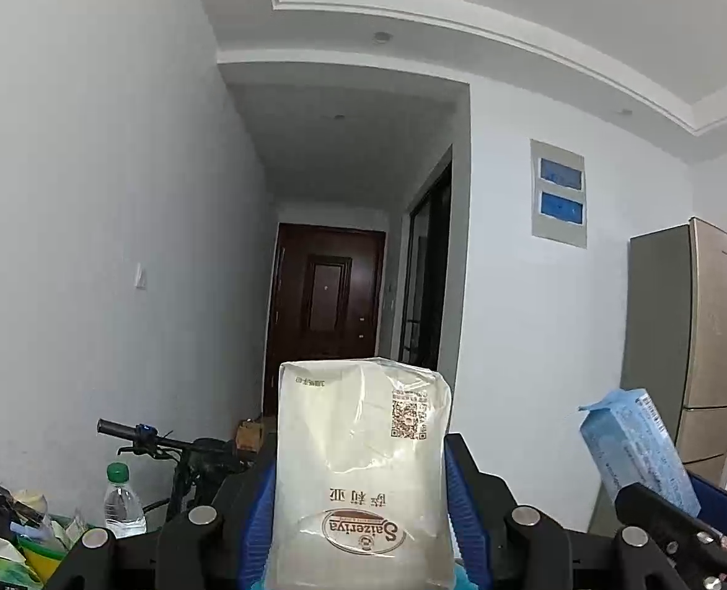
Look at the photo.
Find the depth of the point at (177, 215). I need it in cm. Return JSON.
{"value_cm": 153}

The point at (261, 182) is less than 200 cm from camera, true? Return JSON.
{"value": false}

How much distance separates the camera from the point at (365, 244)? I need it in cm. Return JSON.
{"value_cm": 434}

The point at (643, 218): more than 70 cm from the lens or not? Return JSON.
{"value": true}

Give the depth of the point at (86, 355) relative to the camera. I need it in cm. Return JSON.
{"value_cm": 90}

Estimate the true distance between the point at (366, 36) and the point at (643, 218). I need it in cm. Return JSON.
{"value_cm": 172}

